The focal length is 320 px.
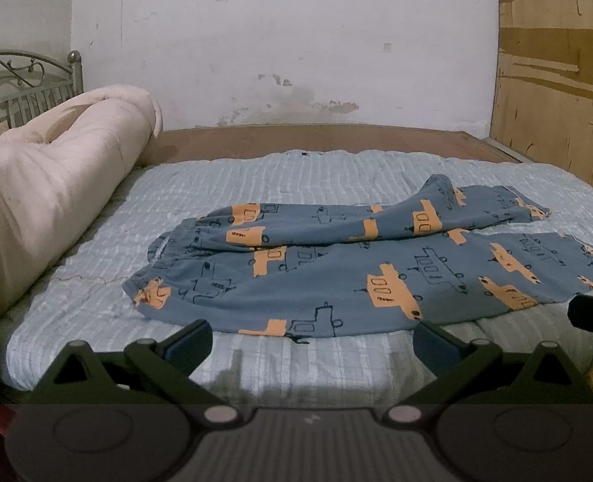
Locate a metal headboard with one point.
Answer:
[18,89]

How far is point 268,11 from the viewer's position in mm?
1208

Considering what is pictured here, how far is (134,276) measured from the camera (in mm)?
318

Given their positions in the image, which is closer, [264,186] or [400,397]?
[400,397]

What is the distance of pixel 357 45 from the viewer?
1.278 meters

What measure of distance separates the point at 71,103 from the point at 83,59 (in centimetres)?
103.8

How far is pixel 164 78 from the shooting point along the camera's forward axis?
1.379 m

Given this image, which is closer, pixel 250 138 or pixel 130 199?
pixel 130 199

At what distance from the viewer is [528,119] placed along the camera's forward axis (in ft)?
3.458

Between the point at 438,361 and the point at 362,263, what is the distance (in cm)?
23.9

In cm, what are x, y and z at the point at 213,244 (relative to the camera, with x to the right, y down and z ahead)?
(-9.8, 0.4, 36.3)

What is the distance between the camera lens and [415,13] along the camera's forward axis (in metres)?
1.160

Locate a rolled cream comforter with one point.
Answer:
(52, 178)

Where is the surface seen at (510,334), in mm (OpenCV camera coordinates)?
(187, 82, 221)

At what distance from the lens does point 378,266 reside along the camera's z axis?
13.35 inches

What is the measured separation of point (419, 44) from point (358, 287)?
1485mm

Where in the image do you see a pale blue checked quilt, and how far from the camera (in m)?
(234, 183), 0.606 m

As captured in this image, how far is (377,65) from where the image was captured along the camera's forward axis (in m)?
1.324

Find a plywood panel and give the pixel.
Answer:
[572, 81]

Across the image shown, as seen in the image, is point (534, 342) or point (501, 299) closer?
point (534, 342)

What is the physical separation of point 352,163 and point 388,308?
47.1 cm
